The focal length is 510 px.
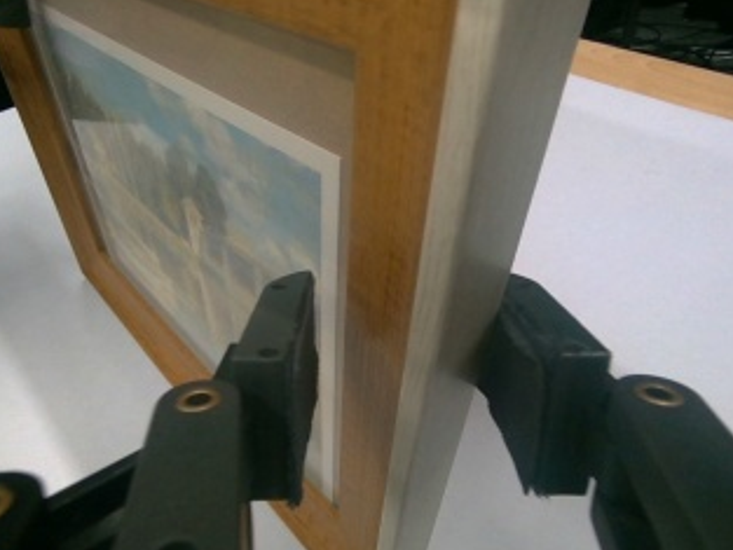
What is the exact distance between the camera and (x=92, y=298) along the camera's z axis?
0.284 m

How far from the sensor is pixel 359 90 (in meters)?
0.066

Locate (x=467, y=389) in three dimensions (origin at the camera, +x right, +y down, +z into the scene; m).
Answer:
(0.018, 0.021, 0.092)

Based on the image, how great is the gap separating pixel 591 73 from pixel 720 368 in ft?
0.942

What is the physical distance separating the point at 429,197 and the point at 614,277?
224 mm

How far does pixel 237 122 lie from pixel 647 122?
0.326m

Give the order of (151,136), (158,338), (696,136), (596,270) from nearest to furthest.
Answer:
(151,136), (158,338), (596,270), (696,136)

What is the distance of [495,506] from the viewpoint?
190mm

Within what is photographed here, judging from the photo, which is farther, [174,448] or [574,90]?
[574,90]

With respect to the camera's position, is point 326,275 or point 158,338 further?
point 158,338

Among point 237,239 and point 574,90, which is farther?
point 574,90

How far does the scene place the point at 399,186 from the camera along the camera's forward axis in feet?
0.218

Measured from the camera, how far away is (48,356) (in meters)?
0.260

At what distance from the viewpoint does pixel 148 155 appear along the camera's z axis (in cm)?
17.1

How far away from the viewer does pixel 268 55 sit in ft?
0.272

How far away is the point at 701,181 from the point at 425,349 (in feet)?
0.964

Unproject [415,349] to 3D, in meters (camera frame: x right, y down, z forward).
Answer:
(0.007, 0.011, 0.077)

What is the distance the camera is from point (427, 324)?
0.073 metres

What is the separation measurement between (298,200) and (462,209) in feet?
0.129

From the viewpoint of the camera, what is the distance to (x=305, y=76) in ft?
0.255

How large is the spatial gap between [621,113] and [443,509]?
0.290m

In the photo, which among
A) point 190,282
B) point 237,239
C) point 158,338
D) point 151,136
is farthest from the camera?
point 158,338

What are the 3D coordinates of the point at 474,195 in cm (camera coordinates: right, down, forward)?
(1.3, -1.0, 6.2)
